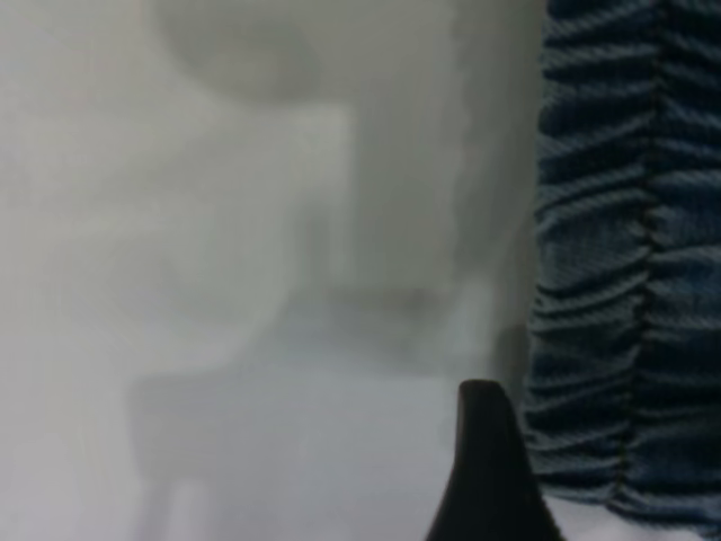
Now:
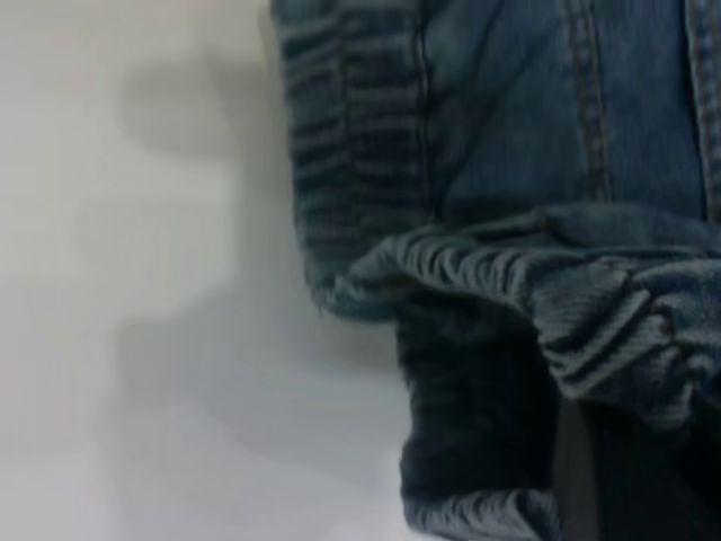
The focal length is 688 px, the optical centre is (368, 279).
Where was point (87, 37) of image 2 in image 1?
out of view
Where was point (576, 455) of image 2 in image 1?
on the gripper
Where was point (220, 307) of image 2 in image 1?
out of view
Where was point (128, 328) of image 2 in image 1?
out of view
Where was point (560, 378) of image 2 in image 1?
moved
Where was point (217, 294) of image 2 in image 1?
out of view
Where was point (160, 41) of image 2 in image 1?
out of view
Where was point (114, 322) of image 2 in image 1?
out of view
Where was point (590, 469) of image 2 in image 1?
on the gripper
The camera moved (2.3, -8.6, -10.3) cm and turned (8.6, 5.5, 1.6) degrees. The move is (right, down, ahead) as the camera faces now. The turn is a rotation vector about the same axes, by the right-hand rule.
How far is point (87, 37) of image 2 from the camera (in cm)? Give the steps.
Match in image 1: out of view, so can't triangulate
Depth ≈ 20.2 cm
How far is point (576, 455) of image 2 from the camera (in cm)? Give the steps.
Match in image 1: it moves with the camera, so can't triangulate
Depth ≈ 11.0 cm
